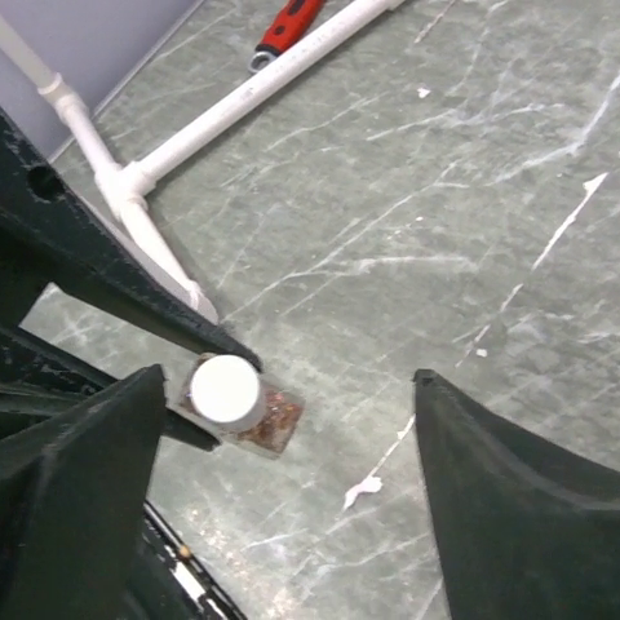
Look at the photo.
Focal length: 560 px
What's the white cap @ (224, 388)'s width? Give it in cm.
1.6 centimetres
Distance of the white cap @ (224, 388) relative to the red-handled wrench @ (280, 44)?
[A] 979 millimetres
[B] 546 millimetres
[B]
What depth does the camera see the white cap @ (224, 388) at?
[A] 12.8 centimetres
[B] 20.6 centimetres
[A]
